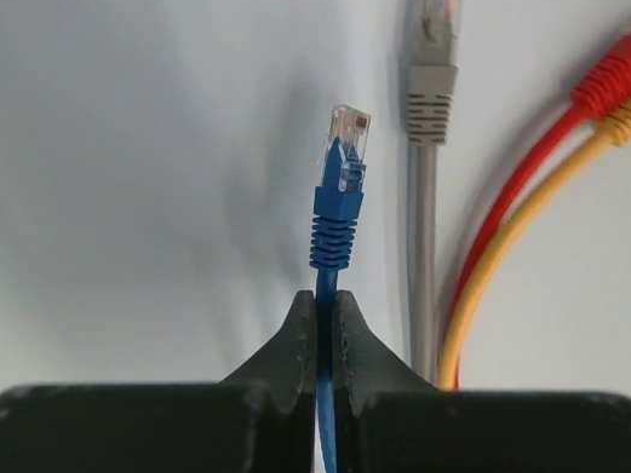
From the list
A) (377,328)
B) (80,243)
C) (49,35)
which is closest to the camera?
(49,35)

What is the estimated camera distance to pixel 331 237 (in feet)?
0.424

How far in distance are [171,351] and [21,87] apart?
0.092 meters

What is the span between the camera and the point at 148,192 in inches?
5.60

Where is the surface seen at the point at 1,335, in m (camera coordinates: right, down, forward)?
(-0.103, 0.033, 0.157)

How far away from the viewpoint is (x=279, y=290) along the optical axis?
15.9 centimetres

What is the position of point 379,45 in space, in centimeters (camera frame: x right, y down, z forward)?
(1.8, -5.3, 13.1)

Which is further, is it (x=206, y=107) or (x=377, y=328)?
(x=377, y=328)

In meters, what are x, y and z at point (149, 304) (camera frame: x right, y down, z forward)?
(-0.055, 0.022, 0.157)

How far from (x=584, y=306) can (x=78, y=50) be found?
0.611ft

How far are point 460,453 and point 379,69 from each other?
0.120 metres

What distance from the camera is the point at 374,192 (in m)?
0.148

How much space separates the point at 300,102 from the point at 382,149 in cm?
2.8

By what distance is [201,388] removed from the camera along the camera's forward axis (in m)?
0.035

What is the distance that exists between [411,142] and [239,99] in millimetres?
51

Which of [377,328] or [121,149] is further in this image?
[377,328]

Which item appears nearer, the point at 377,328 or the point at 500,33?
the point at 500,33

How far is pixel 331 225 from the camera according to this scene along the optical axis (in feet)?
0.420

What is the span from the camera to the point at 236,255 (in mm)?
153

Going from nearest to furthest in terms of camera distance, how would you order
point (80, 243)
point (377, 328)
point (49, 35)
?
point (49, 35) < point (80, 243) < point (377, 328)

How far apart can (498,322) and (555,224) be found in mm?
41

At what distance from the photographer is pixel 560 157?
15.0 cm

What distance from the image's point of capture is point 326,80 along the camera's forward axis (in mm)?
134
